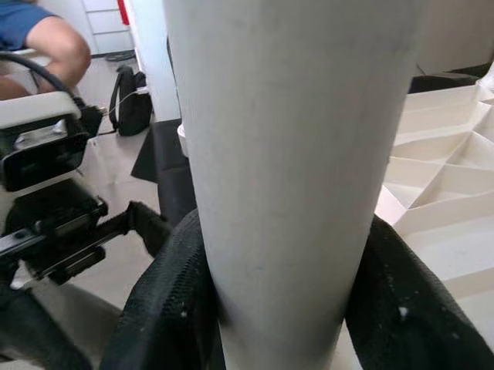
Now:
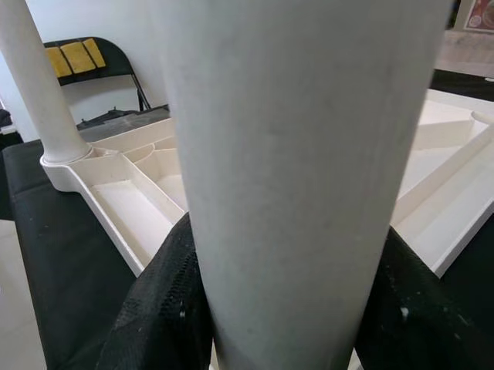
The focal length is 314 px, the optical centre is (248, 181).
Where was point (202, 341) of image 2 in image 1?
on the gripper
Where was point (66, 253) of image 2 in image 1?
hidden
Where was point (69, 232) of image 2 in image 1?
hidden
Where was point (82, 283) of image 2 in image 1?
hidden
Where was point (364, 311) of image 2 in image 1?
on the gripper
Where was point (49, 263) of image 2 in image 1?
hidden
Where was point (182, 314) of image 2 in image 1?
on the gripper
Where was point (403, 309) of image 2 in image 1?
on the gripper
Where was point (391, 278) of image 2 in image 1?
on the gripper
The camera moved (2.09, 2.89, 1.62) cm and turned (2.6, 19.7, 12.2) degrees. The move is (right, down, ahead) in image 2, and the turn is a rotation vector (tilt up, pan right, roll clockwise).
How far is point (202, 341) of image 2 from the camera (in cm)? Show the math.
In image 1: it moves with the camera, so can't triangulate
Depth ≈ 6.1 cm
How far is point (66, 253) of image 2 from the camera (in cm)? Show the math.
In image 1: hidden, so can't triangulate
Depth ≈ 25.6 cm
